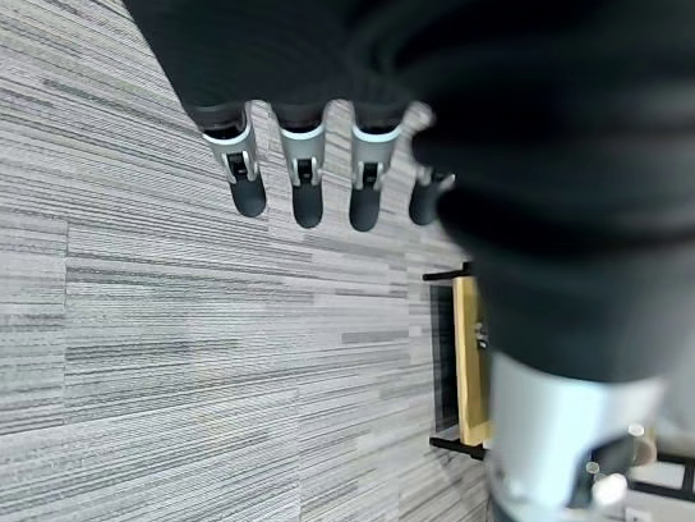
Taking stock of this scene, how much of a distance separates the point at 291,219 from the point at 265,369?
0.317m

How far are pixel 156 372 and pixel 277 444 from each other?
0.290 meters

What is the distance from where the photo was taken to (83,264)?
1.905 feet

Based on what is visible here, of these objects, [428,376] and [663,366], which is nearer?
[663,366]

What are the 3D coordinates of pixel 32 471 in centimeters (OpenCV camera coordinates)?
(-40.3, 27.0, 50.9)

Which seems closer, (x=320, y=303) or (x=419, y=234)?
(x=320, y=303)

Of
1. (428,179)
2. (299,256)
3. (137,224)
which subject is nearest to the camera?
(428,179)

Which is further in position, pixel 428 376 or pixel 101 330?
pixel 428 376

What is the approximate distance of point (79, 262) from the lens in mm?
577

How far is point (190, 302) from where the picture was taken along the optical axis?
69.0cm

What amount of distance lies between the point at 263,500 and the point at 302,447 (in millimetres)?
121

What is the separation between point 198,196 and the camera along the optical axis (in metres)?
0.714

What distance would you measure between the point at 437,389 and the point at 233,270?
2.538 feet

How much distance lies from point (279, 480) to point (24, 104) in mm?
736

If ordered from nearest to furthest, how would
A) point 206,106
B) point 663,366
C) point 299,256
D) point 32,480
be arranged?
point 663,366, point 206,106, point 32,480, point 299,256

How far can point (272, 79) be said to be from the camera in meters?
0.080

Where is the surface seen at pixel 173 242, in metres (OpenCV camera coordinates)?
(-0.287, -0.029, 0.675)

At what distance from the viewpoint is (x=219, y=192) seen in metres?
0.743

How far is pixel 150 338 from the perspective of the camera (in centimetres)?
63.4

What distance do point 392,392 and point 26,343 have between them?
0.788 metres

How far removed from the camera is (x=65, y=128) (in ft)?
1.902

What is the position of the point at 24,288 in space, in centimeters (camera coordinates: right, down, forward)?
(-41.3, 3.7, 52.9)

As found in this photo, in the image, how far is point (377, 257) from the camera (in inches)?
41.68
